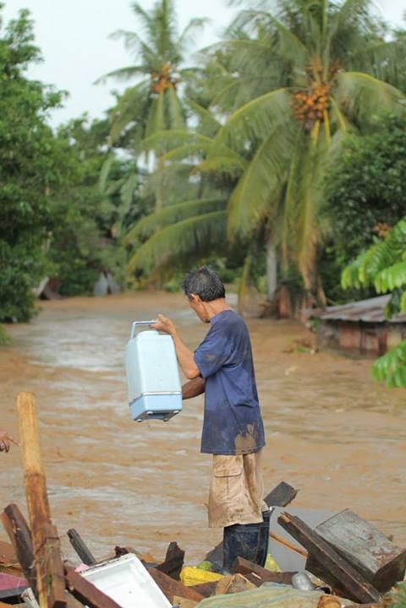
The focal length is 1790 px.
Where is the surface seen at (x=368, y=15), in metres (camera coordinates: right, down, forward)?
(3.88, -6.77, 42.01)

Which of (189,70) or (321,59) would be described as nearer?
(321,59)

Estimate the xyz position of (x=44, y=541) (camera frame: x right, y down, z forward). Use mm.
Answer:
(-638, 958, 7208)

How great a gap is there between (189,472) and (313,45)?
2579 cm

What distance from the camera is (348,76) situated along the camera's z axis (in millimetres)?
39364

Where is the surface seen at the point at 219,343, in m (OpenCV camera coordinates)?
(0.08, 0.20, 9.21)

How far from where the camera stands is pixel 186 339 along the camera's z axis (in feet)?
154

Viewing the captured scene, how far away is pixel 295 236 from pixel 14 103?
404 inches

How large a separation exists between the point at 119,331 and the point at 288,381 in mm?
19251

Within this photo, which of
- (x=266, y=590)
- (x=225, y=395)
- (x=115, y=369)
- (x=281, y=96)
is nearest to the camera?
(x=266, y=590)

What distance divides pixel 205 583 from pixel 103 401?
60.4 ft

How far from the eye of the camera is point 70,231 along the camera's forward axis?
74311 mm

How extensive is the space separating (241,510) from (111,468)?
932 cm

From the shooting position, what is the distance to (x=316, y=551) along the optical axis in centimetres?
858

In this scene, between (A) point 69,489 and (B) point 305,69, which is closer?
(A) point 69,489

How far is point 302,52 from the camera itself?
42152 mm

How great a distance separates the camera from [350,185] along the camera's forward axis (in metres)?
32.9

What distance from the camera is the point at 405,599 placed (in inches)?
273

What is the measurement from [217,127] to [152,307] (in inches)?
695

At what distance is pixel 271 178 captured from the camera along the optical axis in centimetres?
4256

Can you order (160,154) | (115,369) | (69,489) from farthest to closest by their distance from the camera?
1. (160,154)
2. (115,369)
3. (69,489)

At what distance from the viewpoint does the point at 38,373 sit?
107ft

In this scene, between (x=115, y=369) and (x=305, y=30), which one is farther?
(x=305, y=30)
